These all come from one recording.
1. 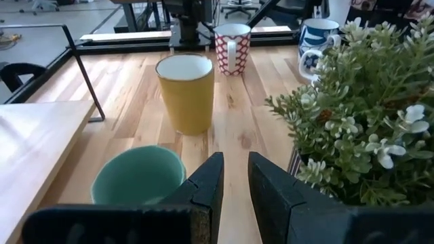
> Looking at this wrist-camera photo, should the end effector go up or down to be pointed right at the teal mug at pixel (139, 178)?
Down.
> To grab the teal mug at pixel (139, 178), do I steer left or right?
Left.
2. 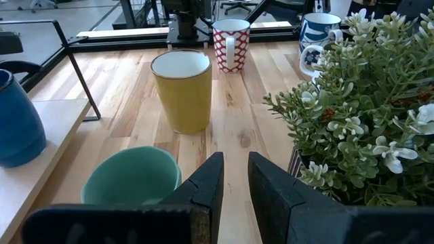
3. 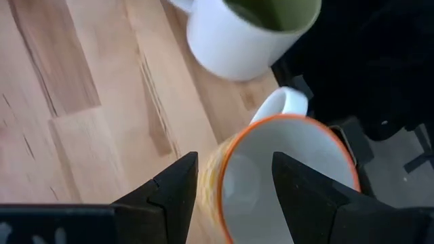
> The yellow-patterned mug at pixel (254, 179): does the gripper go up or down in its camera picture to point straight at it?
Down.
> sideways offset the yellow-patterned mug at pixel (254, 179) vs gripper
2.6 cm to the right.
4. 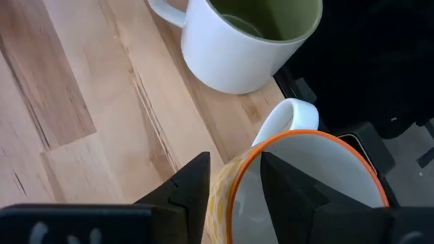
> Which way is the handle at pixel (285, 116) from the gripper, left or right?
Right.
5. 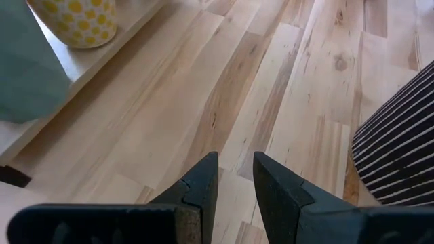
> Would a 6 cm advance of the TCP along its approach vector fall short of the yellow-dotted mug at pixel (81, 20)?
Yes.
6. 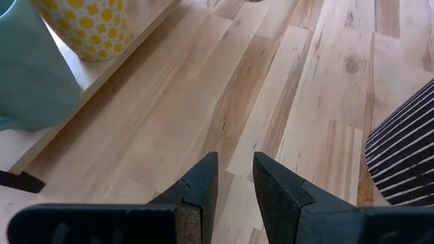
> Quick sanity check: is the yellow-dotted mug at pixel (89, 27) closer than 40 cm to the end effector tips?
Yes.
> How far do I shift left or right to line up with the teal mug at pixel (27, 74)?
14.8 cm to the left.
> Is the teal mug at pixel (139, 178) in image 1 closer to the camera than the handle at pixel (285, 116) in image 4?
No.
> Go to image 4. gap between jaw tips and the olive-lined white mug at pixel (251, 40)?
8.3 cm.
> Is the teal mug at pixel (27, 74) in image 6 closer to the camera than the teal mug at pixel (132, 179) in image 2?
Yes.
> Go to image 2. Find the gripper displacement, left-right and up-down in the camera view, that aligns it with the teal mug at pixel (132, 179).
10.6 cm to the left; 8.5 cm down.
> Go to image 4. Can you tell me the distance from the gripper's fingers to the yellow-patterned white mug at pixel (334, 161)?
5.3 cm.
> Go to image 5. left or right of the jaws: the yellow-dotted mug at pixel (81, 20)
Left.
